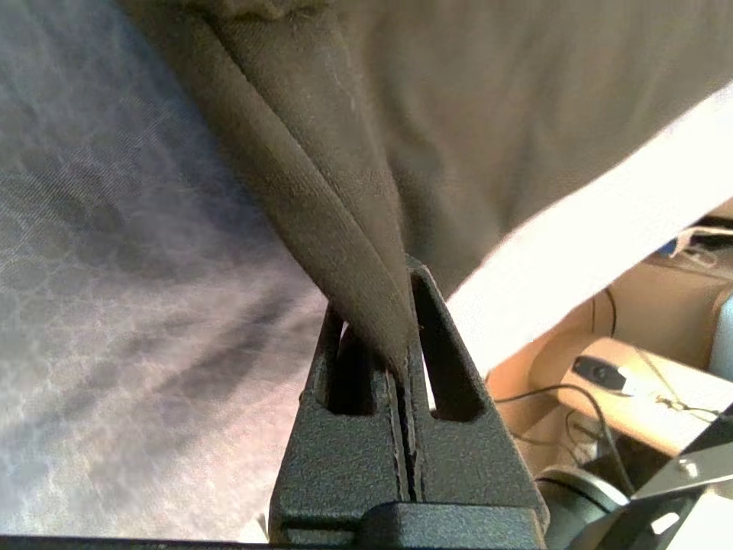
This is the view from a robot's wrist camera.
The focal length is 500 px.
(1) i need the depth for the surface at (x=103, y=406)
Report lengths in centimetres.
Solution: 10.9 centimetres
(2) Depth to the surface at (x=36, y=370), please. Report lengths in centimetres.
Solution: 9.7 centimetres
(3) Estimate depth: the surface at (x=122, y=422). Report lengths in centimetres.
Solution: 11.4 centimetres
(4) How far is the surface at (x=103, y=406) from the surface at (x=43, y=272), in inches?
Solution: 1.3 inches
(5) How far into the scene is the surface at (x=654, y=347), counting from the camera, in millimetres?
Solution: 1356 millimetres
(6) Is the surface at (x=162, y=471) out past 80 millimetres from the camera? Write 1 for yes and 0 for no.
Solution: 1
